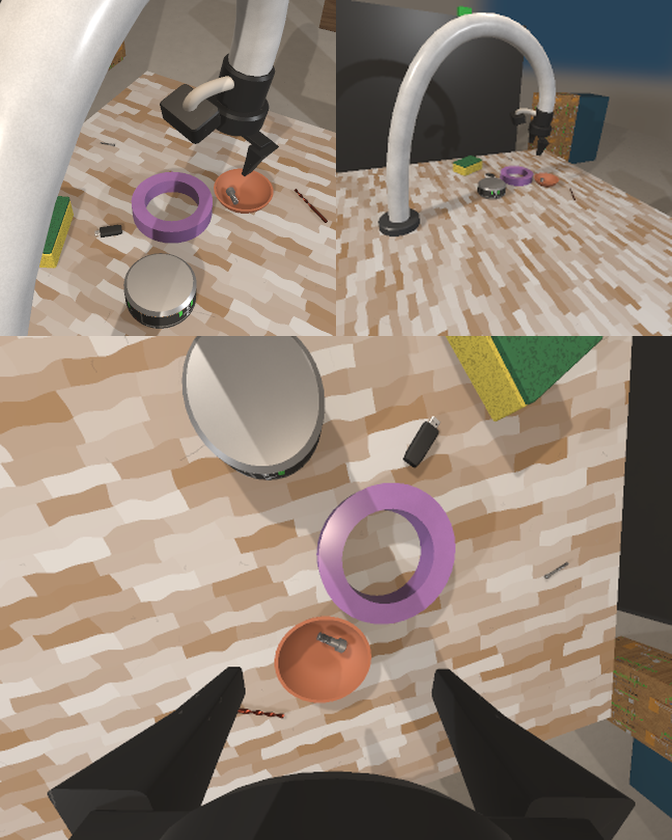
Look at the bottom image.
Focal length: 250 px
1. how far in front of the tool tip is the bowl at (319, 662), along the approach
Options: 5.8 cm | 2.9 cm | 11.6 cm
11.6 cm
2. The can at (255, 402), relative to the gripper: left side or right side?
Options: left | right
left
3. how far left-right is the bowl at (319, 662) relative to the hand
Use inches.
0.7 in to the left.
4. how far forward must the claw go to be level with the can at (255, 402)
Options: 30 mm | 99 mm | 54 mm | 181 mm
99 mm
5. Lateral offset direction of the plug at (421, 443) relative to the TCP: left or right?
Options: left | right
right
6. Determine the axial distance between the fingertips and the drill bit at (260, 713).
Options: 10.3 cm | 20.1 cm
10.3 cm
